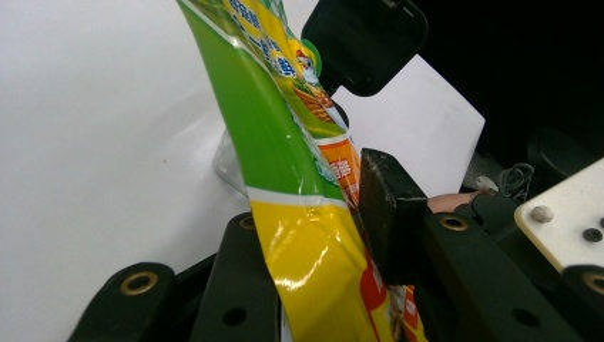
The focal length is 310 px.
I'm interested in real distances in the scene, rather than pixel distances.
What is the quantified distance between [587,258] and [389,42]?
0.524ft

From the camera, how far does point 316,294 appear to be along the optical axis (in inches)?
2.50

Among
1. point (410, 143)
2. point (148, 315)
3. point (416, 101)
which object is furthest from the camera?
point (416, 101)

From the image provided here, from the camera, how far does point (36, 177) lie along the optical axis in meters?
0.208

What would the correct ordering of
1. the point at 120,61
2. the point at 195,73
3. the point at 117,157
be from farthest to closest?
the point at 195,73 → the point at 120,61 → the point at 117,157

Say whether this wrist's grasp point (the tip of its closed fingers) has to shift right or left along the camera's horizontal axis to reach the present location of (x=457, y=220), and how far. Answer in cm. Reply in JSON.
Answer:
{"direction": "right", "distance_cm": 2.8}

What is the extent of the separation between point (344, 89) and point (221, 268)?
1.112 ft

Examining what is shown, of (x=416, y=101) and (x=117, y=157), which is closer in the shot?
(x=117, y=157)

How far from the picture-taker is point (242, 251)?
70mm

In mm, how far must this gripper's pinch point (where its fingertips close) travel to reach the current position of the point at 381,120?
288

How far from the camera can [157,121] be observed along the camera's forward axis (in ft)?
0.852

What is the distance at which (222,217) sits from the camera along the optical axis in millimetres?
250

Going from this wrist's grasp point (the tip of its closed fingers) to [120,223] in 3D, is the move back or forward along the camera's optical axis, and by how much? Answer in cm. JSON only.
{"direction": "forward", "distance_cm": 10.6}

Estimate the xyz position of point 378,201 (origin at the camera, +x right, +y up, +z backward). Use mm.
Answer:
(20, -8, -82)

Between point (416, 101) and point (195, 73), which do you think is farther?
point (416, 101)

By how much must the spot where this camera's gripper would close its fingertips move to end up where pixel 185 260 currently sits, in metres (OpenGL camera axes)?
(-0.095, -0.063, -0.115)

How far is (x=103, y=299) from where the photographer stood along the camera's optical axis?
0.056 metres

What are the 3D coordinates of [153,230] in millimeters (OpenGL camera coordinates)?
(-109, -43, -225)

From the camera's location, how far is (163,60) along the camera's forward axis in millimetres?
286

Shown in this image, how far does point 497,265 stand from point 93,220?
237mm

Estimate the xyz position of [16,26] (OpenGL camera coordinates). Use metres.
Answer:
(-0.226, 0.114, -0.243)

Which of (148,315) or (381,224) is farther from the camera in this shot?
(381,224)

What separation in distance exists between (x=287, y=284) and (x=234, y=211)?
0.202 m

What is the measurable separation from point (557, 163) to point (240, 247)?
429mm

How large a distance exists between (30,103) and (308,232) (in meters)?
0.262

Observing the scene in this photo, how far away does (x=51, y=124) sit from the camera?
0.225 meters

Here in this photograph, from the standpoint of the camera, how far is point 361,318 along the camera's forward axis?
67 millimetres
